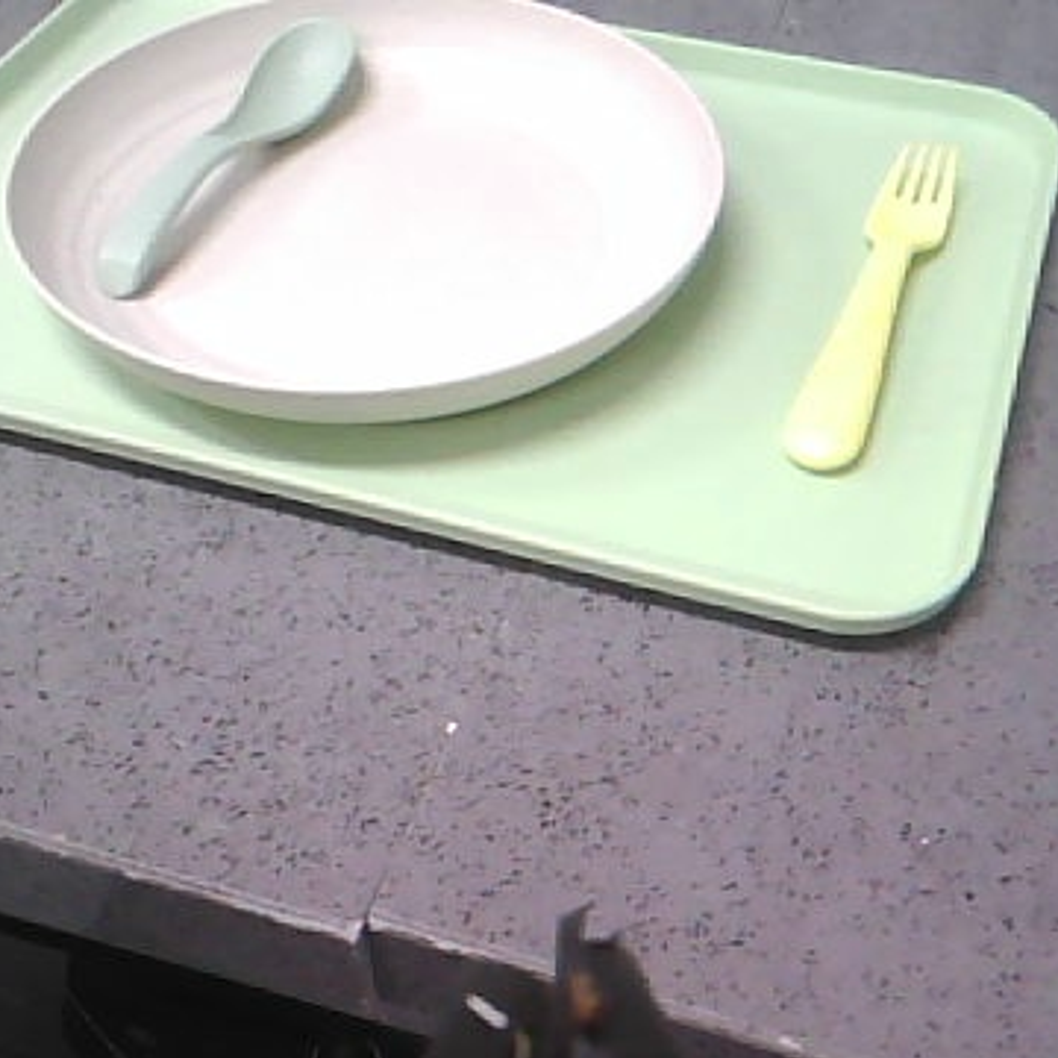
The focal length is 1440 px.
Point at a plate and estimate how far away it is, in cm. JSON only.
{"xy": [509, 192], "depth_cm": 49.1}
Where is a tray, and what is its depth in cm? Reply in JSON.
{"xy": [639, 471], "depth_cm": 40.8}
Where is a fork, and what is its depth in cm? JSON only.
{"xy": [906, 221], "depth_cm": 47.6}
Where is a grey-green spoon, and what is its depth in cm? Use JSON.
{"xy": [301, 74], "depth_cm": 51.2}
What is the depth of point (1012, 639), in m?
0.370
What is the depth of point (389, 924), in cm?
32.0
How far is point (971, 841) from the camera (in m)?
0.332
